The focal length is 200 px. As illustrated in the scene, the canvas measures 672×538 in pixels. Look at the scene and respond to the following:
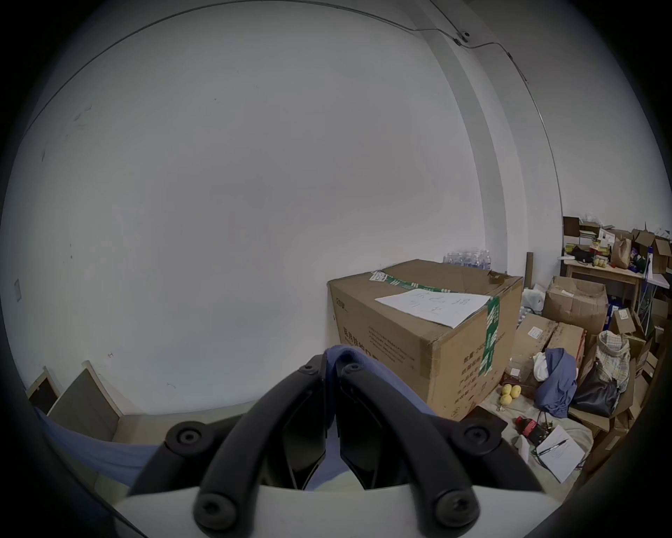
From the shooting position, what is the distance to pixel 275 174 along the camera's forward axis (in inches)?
29.23

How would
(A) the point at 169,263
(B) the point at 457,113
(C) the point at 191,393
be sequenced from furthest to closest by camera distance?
(B) the point at 457,113 → (C) the point at 191,393 → (A) the point at 169,263

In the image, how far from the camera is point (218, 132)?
60.6cm

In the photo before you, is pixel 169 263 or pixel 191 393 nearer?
pixel 169 263

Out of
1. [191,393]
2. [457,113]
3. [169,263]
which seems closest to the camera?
[169,263]

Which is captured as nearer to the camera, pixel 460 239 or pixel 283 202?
pixel 283 202

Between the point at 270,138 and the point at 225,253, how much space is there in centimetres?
51.8

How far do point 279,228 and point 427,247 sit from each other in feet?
2.799

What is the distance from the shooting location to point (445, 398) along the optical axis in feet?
1.341

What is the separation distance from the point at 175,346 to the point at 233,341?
279 mm

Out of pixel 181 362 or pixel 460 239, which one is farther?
pixel 460 239

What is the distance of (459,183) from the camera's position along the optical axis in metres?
1.149

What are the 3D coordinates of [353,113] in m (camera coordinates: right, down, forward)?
(0.091, -0.797, 0.816)

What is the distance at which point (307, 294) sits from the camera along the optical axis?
88.1 centimetres

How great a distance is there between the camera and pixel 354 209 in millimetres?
901

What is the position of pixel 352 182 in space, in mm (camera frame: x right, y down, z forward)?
(80, -406, 875)

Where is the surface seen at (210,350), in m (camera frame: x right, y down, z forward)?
(-0.550, 0.356, 0.717)

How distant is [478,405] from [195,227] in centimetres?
131.8

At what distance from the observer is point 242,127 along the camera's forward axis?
2.111 ft

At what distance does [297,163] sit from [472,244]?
1342mm

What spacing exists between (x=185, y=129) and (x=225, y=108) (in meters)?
0.195

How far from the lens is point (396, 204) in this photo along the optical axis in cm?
98.2

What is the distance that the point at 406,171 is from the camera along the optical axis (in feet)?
3.187
